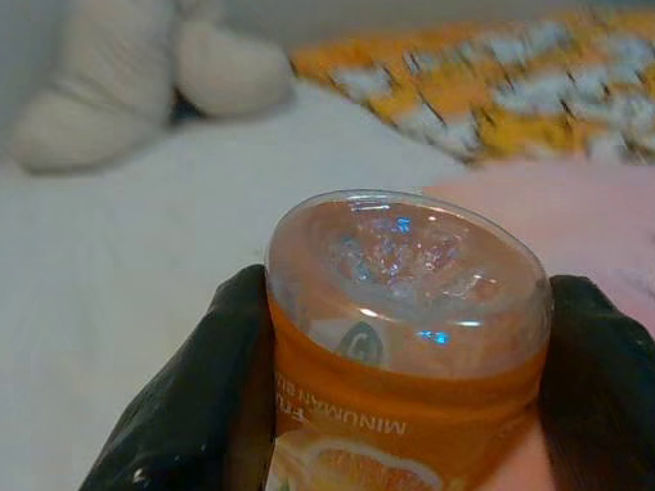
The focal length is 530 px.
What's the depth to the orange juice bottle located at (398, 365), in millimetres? 68 mm
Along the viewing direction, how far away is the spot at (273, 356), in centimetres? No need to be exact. 8 cm
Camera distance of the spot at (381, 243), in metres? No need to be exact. 0.10 m
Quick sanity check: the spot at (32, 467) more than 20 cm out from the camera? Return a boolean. true
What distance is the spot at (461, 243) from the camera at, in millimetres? 98 mm
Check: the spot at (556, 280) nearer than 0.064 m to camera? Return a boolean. false
